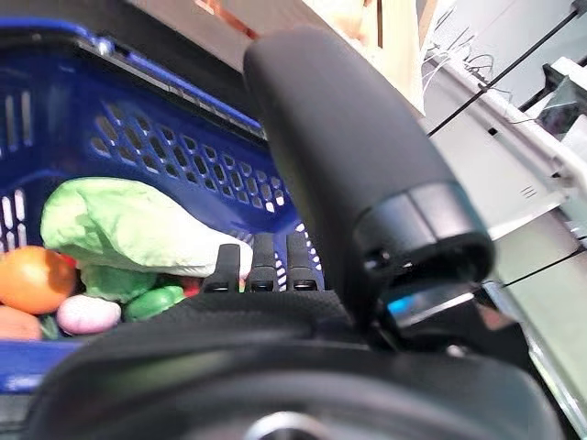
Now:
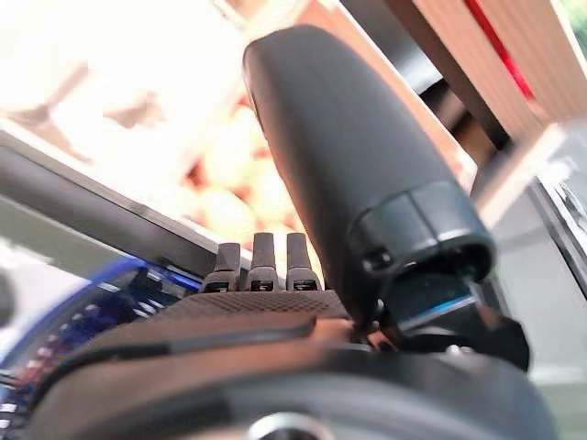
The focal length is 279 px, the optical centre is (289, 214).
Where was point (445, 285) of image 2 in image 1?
on the gripper
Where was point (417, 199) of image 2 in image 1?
moved
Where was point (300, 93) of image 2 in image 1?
moved
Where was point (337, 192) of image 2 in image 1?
on the gripper
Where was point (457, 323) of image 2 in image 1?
on the gripper
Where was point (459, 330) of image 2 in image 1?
on the gripper
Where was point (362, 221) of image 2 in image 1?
on the gripper
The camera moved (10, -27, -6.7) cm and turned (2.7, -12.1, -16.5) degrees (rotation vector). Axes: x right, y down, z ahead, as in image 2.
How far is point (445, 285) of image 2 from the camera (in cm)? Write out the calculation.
In image 1: it moves with the camera, so can't triangulate
Depth ≈ 5.5 cm
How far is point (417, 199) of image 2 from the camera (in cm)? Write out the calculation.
In image 1: it moved, so can't triangulate
Depth ≈ 5.0 cm
